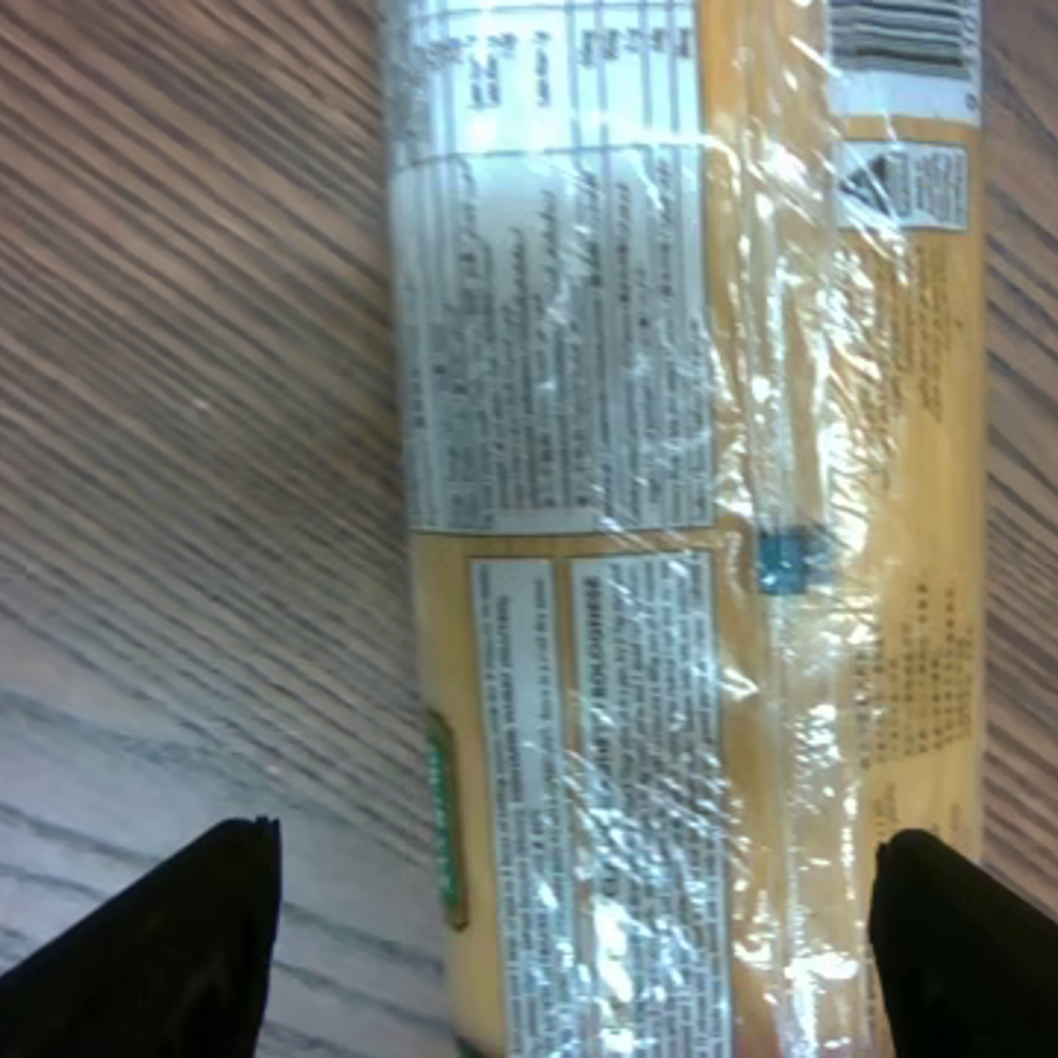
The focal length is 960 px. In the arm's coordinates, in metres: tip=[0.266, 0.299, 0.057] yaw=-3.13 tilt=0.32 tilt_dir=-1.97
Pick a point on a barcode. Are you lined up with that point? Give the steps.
Barcode: pixel (906, 42)
Going straight down, the gripper lands at: (553, 764)
Offset right in the picture ≈ 0.044 m
Offset up in the picture ≈ 0.090 m
Picture right, in the arm's axes = (cos(yaw), sin(yaw)) = (cos(-3.13), sin(-3.13)) = (-1.000, -0.012)
Picture up, in the arm's axes = (-sin(yaw), cos(yaw)) = (0.012, -1.000)
Move = offset right * picture right + offset up * picture up = 0.044 * (-1.000, -0.012) + 0.090 * (0.012, -1.000) = (-0.043, -0.091) m
New position = tip + move = (0.266, 0.299) + (-0.043, -0.091) = (0.223, 0.208) m
Distance to move = sqrt((-0.043)^2 + (-0.091)^2) = 0.101 m
Lined up (within 0.02 m)? 0.101 >= 0.02, so no
